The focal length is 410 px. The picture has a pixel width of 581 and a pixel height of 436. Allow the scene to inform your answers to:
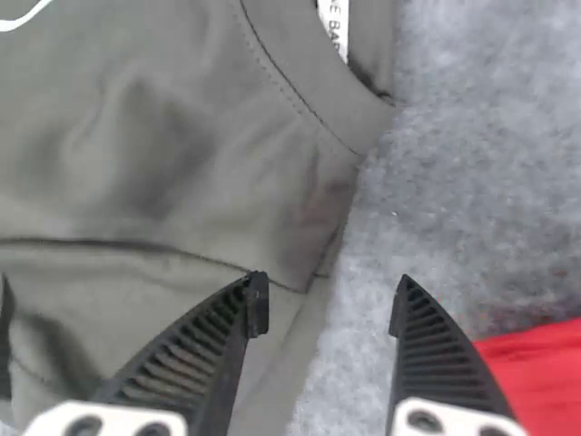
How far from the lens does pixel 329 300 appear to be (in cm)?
16.7

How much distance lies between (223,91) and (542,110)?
0.126 meters

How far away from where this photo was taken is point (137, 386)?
8.1 centimetres

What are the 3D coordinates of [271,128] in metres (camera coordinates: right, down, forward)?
(-0.011, -0.036, 0.162)

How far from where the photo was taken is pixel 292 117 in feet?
0.532

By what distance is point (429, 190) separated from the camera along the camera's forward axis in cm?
16.4

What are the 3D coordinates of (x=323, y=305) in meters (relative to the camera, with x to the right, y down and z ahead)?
(0.010, 0.036, 0.168)

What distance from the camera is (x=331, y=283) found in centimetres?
16.7

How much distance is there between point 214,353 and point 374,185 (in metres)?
0.097

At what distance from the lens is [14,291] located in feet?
0.543

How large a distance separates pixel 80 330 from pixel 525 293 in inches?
7.12

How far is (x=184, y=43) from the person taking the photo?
16.0 centimetres

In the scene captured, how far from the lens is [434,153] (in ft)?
0.536

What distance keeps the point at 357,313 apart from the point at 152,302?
0.083 meters

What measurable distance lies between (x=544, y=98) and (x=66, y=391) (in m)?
0.218

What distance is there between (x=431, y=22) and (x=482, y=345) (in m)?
0.122

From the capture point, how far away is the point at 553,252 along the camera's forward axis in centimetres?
16.6

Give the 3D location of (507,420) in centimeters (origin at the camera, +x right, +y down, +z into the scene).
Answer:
(3.8, 3.7, 7.4)
